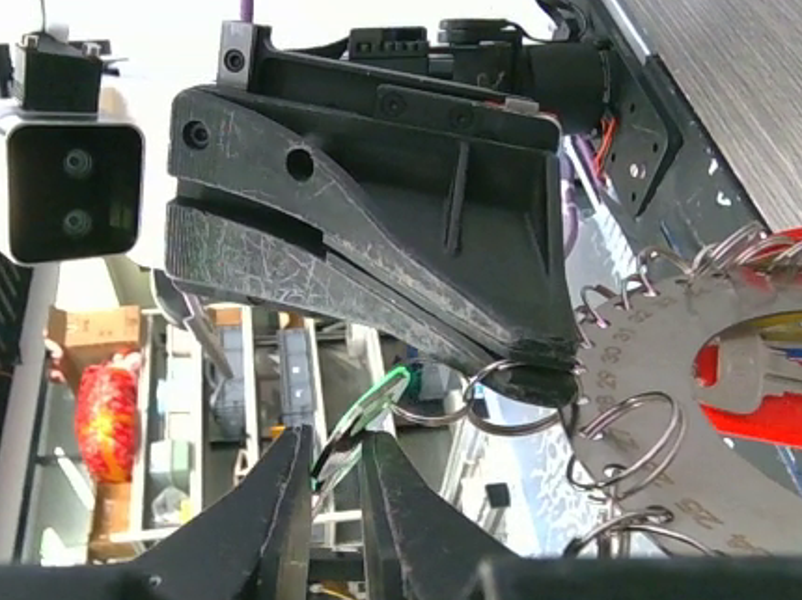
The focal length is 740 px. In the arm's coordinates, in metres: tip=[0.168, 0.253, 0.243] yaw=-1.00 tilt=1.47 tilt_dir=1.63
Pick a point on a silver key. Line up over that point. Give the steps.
Silver key: pixel (754, 369)
Spot straight below the gripper: (645, 418)
Offset right in the picture: about -0.014 m (as if seen from straight overhead; perspective puts the point's pixel right of the landing spot)
Offset up in the picture: about 0.003 m
Picture right, in the arm's axes = (cos(yaw), sin(yaw)) = (cos(-1.00), sin(-1.00)) = (0.540, -0.841)
Picture up, in the arm's axes = (-sin(yaw), cos(yaw)) = (0.841, 0.540)
Move = offset right * picture right + offset up * picture up = -0.014 * (0.540, -0.841) + 0.003 * (0.841, 0.540) = (-0.005, 0.013) m
New position = tip + move = (0.168, 0.253) + (-0.005, 0.013) = (0.163, 0.266) m
Length of the move = sqrt((-0.005)^2 + 0.013^2) = 0.014 m
Already lined up (within 0.02 m)? 0.014 < 0.02, so yes
